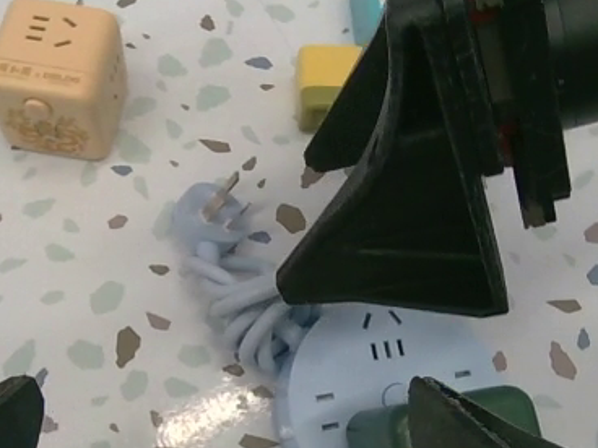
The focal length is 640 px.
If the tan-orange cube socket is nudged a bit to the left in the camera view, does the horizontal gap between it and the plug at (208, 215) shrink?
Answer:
No.
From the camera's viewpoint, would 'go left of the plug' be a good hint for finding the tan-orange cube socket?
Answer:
Yes.
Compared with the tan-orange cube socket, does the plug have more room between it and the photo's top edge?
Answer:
Yes.
